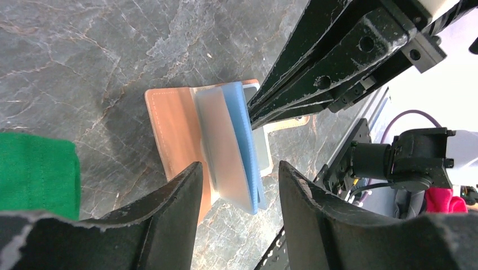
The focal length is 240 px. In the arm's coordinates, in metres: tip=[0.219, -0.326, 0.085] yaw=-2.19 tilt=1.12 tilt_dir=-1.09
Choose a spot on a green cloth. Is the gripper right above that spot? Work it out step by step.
Green cloth: at (39, 160)
Spot straight below the gripper: (176, 161)
Gap right in the image ≈ -0.091 m
Gap up in the image ≈ 0.005 m
Image right, in the arm's axes = (cos(yaw), sin(yaw)) = (cos(-2.19), sin(-2.19)) = (-0.580, -0.814)
Image up, in the arm's axes = (-sin(yaw), cos(yaw)) = (0.814, -0.580)
Move = gap right × image right + gap up × image up = -0.091 × (-0.580, -0.814) + 0.005 × (0.814, -0.580) = (0.057, 0.071) m
New position = tip + move = (0.219, -0.326) + (0.057, 0.071) = (0.276, -0.255) m
Length of the move = √(0.057² + 0.071²) = 0.091 m
Lined up (within 0.02 m)? 0.091 ≥ 0.02, so no
